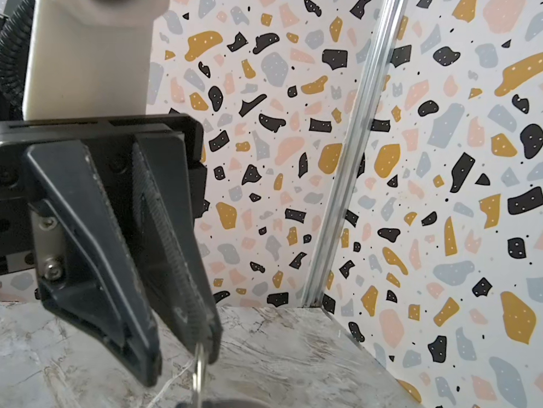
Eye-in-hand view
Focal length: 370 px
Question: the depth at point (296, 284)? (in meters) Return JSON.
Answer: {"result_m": 0.892}

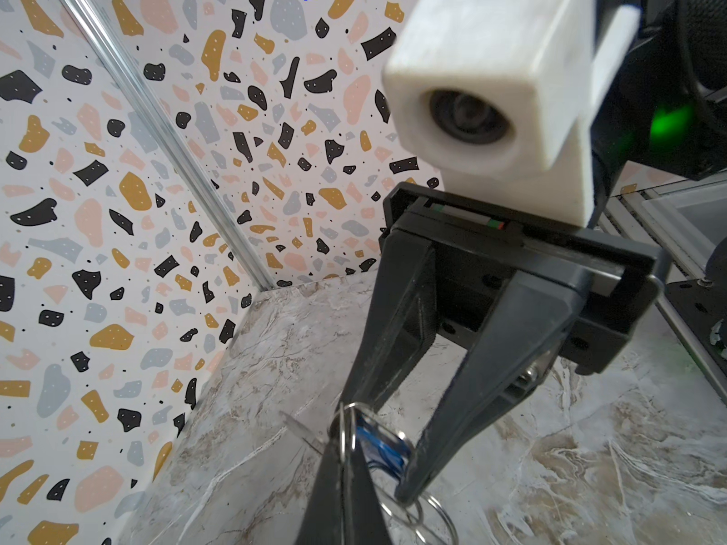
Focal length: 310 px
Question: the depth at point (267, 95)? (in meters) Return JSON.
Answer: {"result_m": 0.558}

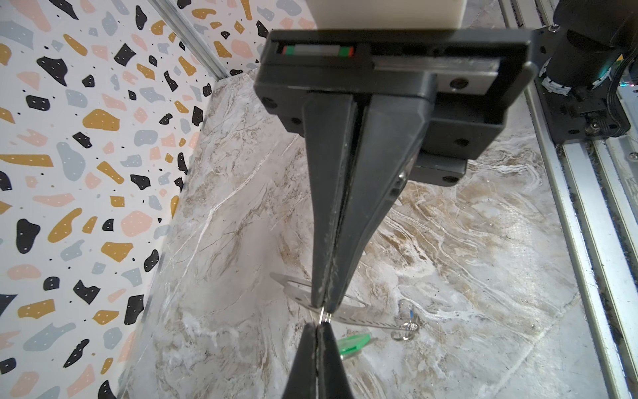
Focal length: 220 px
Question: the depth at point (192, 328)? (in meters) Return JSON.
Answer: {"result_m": 0.424}

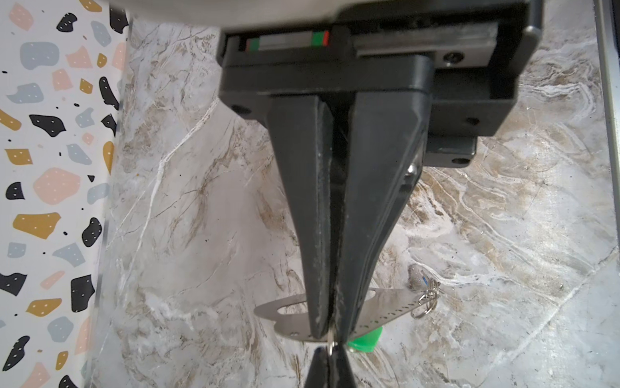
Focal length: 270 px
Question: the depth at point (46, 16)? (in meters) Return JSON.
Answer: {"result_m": 0.482}

